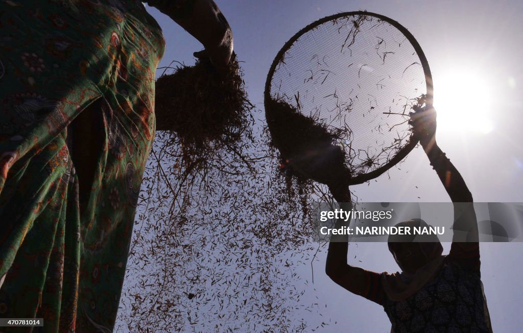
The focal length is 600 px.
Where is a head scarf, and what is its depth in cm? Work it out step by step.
Position in the image: (422, 274)
Opposite edges: (396, 300), (428, 224)
Apparent span = √((428 − 396)² + (300 − 224)²) = 82 px
True span ≈ 32.0 cm
Depth = focal length × true span / apparent span = 600 × 32.0 / 82 = 234.1 cm
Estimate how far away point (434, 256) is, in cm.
237.2
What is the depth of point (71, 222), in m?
1.363
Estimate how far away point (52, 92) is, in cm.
134.1
